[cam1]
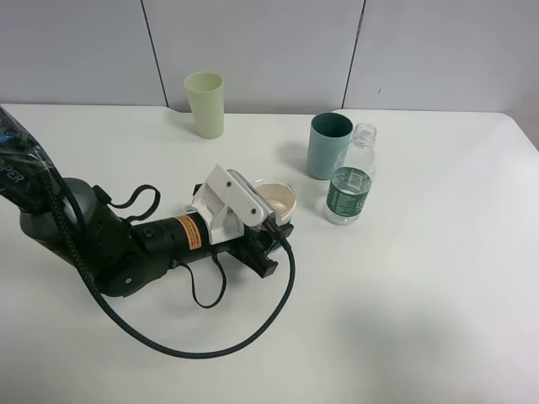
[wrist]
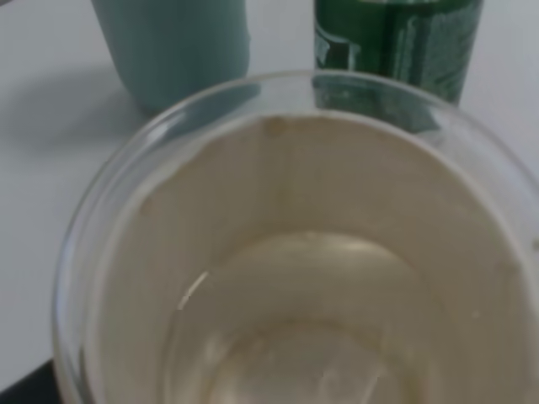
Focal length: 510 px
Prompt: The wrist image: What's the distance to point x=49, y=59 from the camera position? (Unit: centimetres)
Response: roughly 28.1 centimeters

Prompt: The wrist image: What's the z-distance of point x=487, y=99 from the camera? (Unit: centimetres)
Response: roughly 23.5 centimeters

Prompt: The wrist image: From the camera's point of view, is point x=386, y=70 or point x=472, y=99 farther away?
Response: point x=472, y=99

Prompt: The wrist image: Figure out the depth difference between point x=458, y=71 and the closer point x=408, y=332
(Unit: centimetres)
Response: roughly 7.1 centimeters

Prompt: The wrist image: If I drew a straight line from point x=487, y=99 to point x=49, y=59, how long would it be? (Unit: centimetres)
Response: roughly 22.6 centimeters

